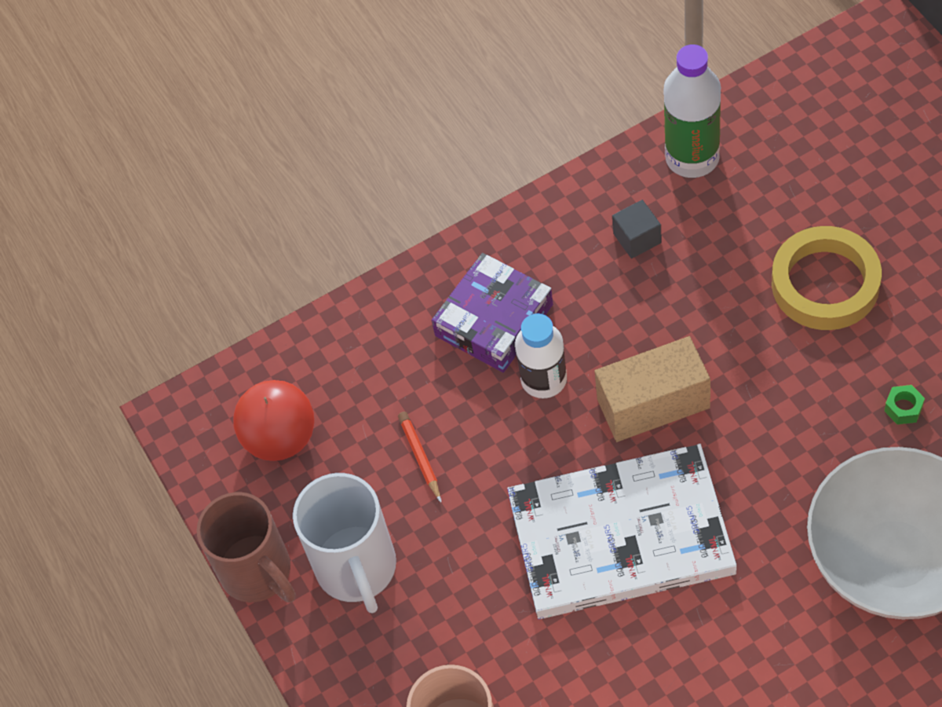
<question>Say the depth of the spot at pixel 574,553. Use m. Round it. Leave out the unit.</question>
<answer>1.8</answer>
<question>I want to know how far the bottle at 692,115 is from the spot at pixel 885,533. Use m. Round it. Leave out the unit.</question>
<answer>0.5</answer>
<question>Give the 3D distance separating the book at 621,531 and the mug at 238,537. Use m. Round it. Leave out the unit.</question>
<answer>0.4</answer>
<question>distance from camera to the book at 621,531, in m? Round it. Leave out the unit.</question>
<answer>1.8</answer>
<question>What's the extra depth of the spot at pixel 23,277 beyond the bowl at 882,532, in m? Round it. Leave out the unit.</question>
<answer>1.3</answer>
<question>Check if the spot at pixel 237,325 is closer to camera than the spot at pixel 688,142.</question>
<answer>No</answer>
